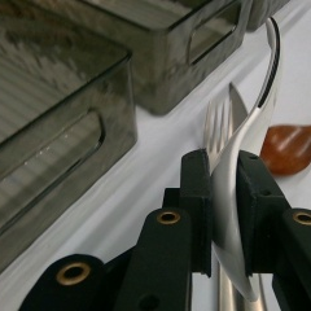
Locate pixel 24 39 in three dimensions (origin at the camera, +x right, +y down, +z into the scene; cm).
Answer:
(-10.3, -9.2, 23.8)

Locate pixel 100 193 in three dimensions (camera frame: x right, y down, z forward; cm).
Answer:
(-3.6, 2.6, 19.7)

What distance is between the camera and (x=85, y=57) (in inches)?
7.77

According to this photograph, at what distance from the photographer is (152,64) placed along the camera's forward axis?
0.196 m

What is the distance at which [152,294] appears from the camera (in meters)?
0.049

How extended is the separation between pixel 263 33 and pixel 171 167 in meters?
0.220

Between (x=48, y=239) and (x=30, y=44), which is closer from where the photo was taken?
(x=48, y=239)

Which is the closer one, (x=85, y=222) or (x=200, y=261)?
(x=200, y=261)

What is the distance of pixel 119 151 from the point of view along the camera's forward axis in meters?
0.206

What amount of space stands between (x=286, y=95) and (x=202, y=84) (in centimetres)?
8.1

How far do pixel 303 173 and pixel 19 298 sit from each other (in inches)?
7.86

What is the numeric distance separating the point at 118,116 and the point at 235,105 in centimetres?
11.5

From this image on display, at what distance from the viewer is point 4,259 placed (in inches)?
6.44

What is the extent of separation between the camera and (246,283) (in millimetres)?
82

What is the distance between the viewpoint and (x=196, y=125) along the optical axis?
0.232 metres

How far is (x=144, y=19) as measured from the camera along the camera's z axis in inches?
12.88

